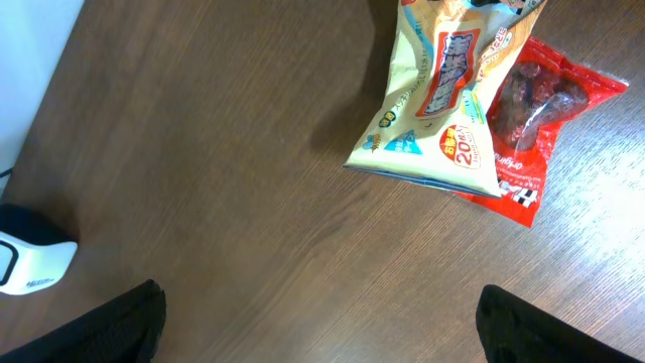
**Question:** The gripper must shift which way to line up with the red bag at (540,111), left or right? Reply in plain English.
**Answer:** Horizontally, the red bag at (540,111) is offset from the gripper to the right.

**Question:** fingers to the yellow bag at (455,101) how far
Reply in plain English.
**Answer:** The yellow bag at (455,101) sits 9 inches from the gripper's fingertips.

**Question:** Would the red bag at (540,111) remain out ahead of the end effector after it moves 4 inches forward?
**Answer:** Yes.

